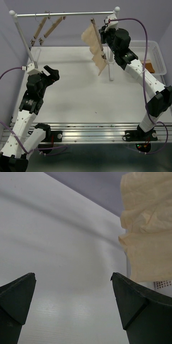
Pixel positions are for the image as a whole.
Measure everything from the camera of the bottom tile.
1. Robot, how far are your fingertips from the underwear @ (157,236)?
I'd put it at 329 millimetres.
